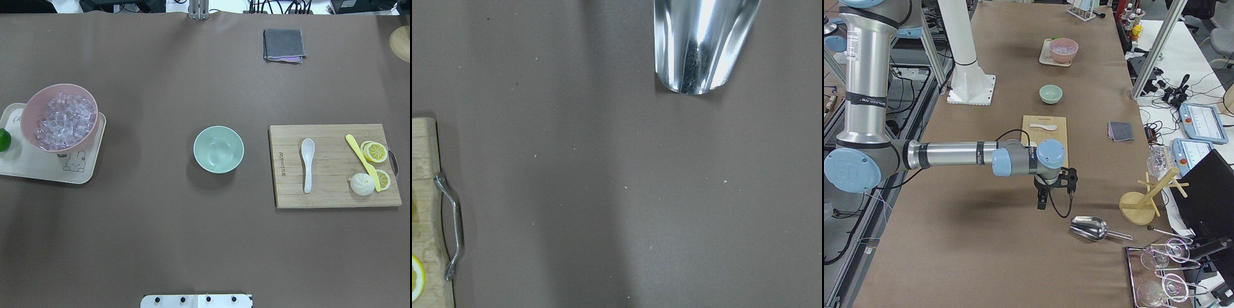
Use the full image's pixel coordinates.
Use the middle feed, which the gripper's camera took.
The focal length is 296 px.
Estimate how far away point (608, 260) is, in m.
0.320
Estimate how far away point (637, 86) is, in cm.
30.9
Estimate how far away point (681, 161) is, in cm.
30.9
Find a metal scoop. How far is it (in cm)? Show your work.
Pixel: (703, 45)
Edge pixels: (655, 47), (742, 47)
Size in the image = 742 - 655 = 87 px
True size ≈ 8.1 cm
Depth = focal length × true size / size in the image = 296 × 8.1 / 87 = 27.6 cm
